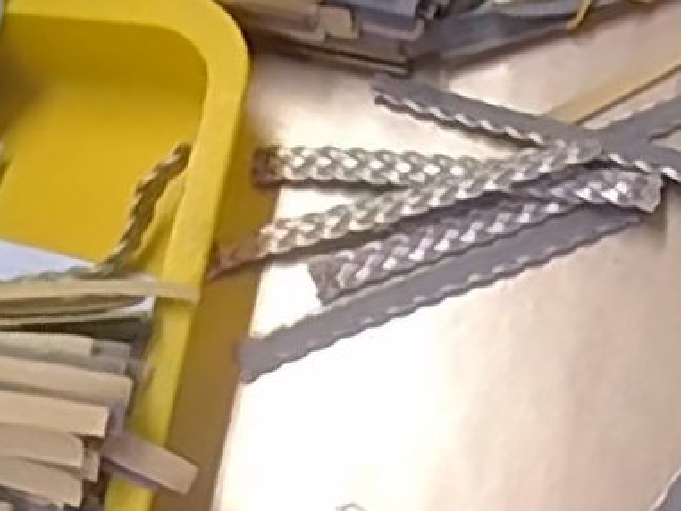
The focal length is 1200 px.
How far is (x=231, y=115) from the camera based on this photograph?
38.7cm

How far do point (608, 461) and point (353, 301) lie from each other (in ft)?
0.323

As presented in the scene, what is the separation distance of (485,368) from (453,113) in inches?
3.69

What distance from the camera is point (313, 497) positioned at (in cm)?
37.6

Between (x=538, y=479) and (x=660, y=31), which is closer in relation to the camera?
(x=538, y=479)

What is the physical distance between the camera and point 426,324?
39.5cm

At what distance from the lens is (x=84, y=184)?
436 mm

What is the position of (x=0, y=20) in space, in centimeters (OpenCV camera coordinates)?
(-11.5, -8.0, 42.0)

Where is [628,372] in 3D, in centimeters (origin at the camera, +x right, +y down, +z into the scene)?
(9.4, 3.8, 38.3)

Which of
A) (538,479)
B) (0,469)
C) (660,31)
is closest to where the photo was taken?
(0,469)

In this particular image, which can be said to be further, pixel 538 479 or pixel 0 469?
pixel 538 479

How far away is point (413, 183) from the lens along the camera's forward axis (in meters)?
0.407

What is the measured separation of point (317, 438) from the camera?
0.384 m

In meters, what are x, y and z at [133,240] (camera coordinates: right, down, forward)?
(-0.068, -0.005, 0.406)

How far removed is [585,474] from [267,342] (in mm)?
111

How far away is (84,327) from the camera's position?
0.350 metres

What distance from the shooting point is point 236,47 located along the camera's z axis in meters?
0.400

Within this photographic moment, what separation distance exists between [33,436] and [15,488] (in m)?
0.016

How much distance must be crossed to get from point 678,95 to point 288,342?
161 millimetres

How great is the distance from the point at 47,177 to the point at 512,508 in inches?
7.96

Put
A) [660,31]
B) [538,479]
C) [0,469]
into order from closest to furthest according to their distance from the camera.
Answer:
[0,469] < [538,479] < [660,31]

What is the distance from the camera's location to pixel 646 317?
0.389m

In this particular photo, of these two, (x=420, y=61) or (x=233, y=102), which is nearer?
(x=233, y=102)
